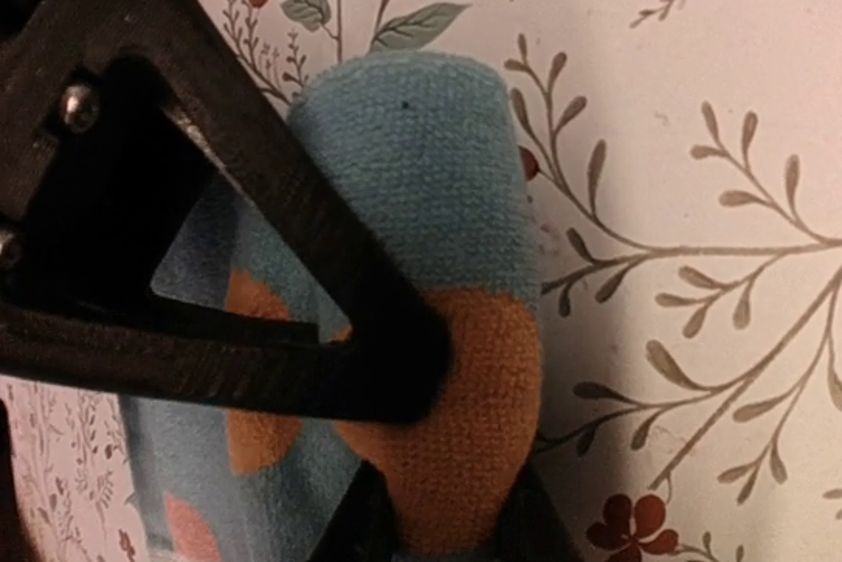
Advance the TCP 3 centimetres along its approach direction: would it remain short of the towel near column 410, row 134? (yes/no) No
Report the horizontal and vertical correction that brings the gripper in line with the towel. Round it. Left: 1 centimetre, up: 6 centimetres
